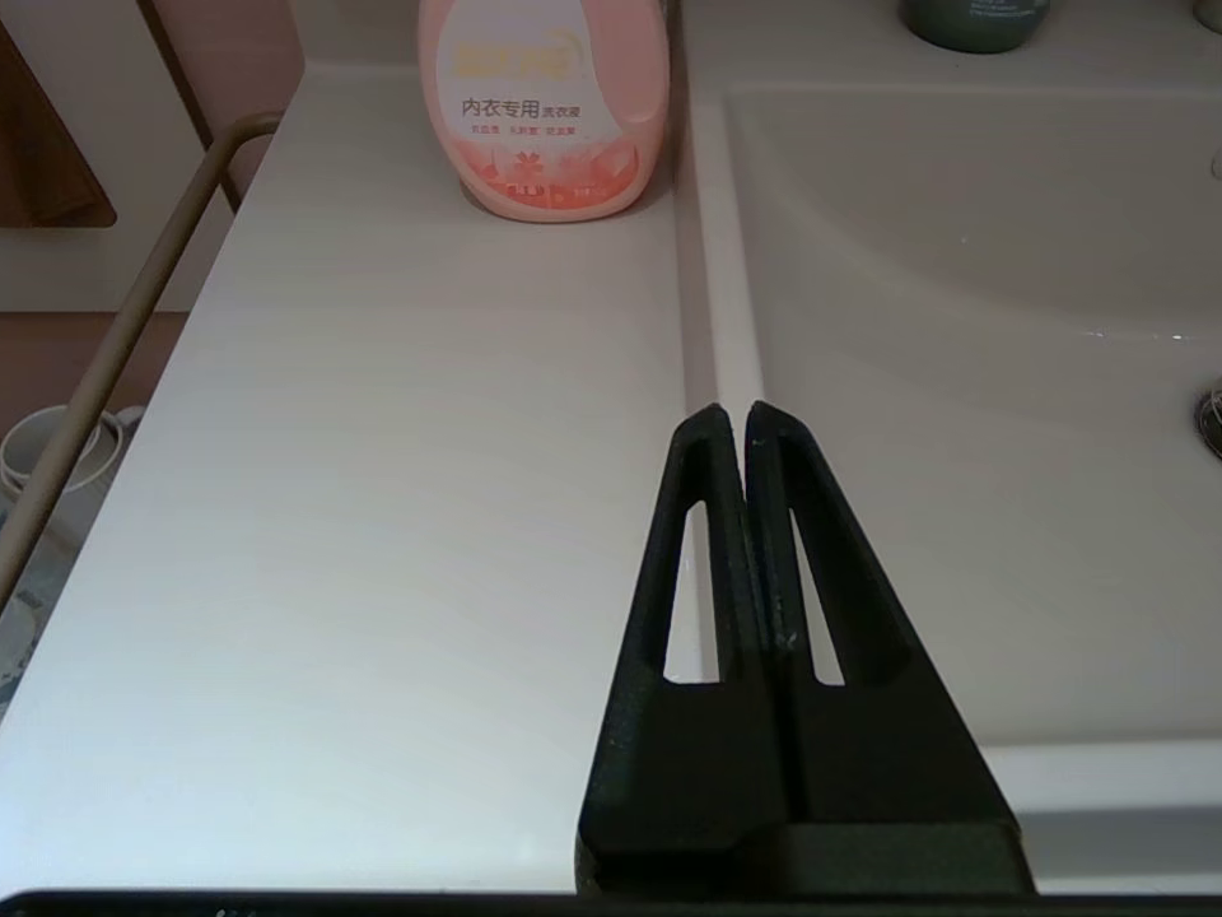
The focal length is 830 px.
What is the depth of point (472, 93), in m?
0.384
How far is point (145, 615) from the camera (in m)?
0.310
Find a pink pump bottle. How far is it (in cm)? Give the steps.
Location: (542, 108)
Edges: (428, 110), (666, 110)
Span in the image = 666 - 428 = 238 px
True span ~ 11.5 cm
Depth = focal length * true span / span in the image = 830 * 11.5 / 238 = 40.1 cm
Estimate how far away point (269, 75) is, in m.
0.556
